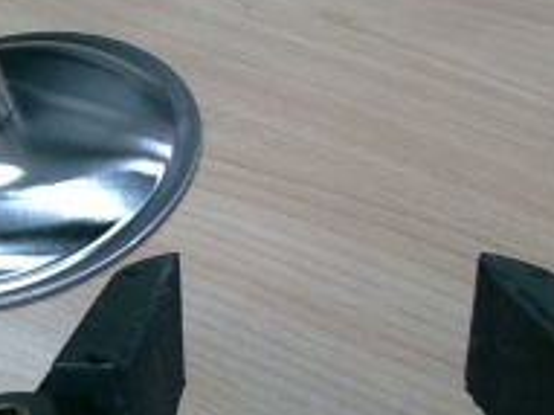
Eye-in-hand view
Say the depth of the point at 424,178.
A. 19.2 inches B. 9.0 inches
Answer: B
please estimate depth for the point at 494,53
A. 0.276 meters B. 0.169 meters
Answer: A
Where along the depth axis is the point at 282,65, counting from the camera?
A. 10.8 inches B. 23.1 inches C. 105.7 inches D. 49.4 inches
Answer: A
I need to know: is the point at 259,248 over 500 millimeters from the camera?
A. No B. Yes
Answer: A
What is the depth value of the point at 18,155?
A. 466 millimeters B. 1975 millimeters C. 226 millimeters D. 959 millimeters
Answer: C
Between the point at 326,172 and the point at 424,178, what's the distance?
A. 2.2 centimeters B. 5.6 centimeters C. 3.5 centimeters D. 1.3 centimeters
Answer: C
